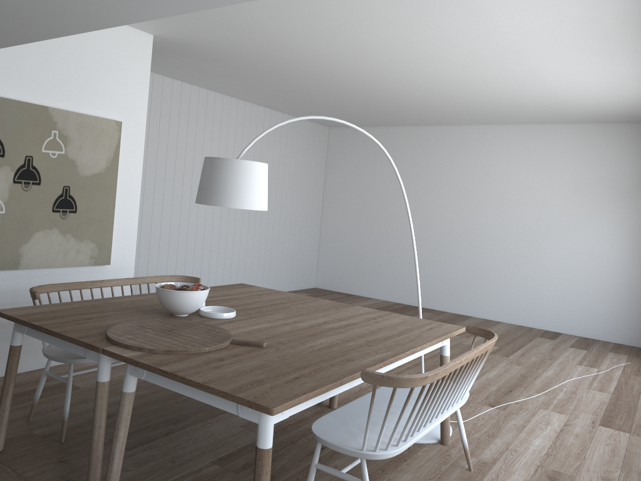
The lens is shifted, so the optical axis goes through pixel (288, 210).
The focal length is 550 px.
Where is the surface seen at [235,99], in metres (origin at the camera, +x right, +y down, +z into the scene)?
(-0.75, -1.55, 7.70)

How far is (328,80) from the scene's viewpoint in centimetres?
617

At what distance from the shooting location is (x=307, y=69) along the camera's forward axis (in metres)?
5.76

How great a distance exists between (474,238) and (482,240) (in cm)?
12

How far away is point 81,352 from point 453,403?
1.89 meters

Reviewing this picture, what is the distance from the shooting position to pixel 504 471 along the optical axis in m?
3.20

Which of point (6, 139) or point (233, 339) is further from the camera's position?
point (6, 139)

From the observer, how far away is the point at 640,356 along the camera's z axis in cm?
645

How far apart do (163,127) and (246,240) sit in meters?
2.22

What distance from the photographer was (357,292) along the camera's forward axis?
9305 mm

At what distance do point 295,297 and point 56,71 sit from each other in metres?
2.51

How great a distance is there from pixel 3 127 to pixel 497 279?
6.69m

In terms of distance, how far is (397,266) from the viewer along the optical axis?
8.90 m

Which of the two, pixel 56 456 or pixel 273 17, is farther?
pixel 273 17

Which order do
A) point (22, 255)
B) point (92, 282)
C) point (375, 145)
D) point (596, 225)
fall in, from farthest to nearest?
point (375, 145) > point (596, 225) > point (22, 255) > point (92, 282)

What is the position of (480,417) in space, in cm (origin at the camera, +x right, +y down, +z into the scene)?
(141, 151, 404)

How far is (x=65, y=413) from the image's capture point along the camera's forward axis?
3.13 metres

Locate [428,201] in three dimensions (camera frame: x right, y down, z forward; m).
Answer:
(2.19, -0.14, 8.64)

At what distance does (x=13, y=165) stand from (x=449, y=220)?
20.7 ft

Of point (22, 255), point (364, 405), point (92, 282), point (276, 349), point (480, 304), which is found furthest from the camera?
point (480, 304)

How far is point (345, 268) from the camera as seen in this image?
945cm

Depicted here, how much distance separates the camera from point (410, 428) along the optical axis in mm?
2367

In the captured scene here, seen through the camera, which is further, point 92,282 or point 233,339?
point 92,282
